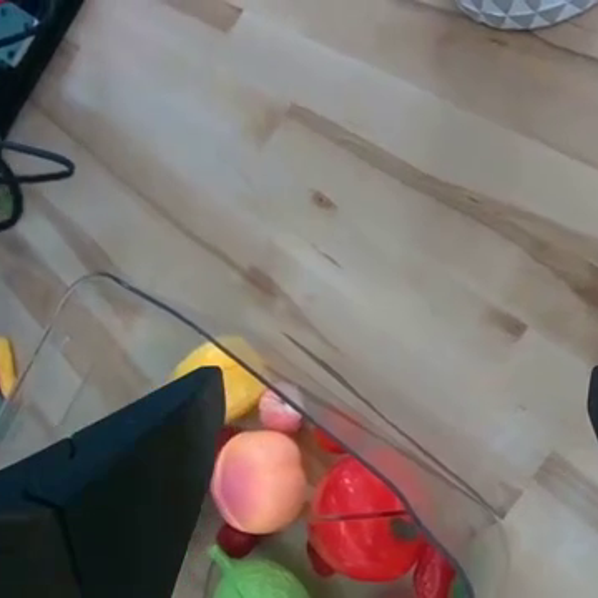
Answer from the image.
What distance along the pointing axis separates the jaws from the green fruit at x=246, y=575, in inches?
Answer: approx. 4.4 inches
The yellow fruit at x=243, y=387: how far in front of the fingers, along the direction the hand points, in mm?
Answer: approx. 172 millimeters
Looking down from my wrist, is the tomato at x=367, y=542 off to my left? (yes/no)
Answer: yes
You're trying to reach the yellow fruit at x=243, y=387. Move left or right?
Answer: left
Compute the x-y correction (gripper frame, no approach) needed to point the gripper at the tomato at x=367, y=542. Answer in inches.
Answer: left 0.5 inches, then down 5.2 inches
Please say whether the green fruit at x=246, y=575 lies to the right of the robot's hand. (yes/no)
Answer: no
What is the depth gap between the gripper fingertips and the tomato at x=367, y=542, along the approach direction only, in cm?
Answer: approx. 9.2 centimeters
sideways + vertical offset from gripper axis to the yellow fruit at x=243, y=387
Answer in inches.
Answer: left 3.3 inches, then down 3.9 inches
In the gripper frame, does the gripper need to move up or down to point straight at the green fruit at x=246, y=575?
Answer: down
